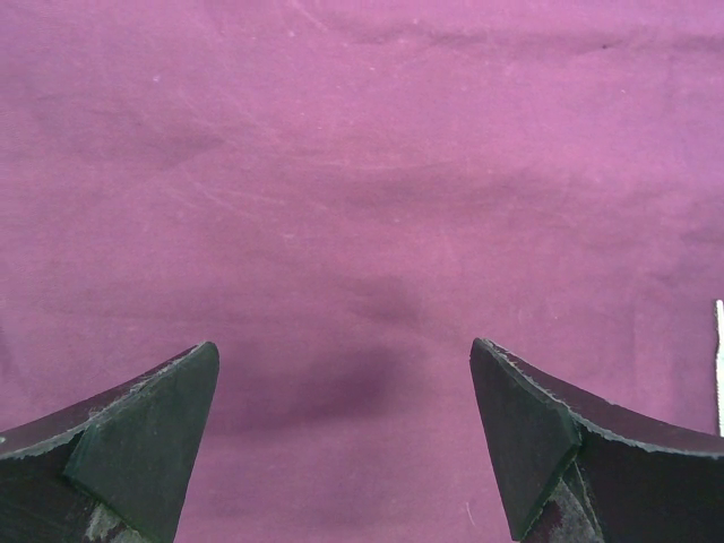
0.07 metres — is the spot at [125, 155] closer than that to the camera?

no

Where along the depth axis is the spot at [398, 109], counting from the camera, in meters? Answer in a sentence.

I'd estimate 0.187 metres.

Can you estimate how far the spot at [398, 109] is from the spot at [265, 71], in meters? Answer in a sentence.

I get 0.056 metres.

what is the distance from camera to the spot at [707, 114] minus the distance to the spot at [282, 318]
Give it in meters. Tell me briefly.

Around 0.035 metres deeper.

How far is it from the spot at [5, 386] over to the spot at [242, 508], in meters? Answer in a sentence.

It's about 0.101 metres.

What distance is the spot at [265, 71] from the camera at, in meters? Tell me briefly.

Maybe 0.176 metres.

